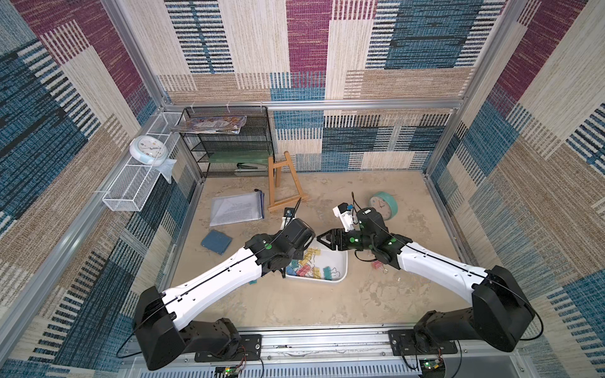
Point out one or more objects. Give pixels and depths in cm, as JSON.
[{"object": "wooden mini easel", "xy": [285, 189], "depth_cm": 116.9}, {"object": "clear zip document pouch", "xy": [226, 210], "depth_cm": 108.1}, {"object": "blue folded cloth", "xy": [214, 238], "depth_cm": 98.1}, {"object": "black stapler on shelf", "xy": [241, 165], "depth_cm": 112.1}]
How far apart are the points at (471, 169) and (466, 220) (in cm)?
20.9
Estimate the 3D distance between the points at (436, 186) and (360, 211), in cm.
73.3
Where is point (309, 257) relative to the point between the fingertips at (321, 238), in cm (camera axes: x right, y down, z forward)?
-3.7, 9.5, 12.9
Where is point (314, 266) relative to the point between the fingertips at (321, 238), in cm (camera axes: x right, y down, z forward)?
-1.8, 12.6, 10.6
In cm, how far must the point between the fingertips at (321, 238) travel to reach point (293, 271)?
18.7
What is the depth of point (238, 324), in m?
0.799
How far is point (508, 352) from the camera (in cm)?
42.5
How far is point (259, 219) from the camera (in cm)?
104.7
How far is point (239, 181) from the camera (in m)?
1.199
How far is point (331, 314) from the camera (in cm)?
81.1
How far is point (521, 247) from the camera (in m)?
0.738
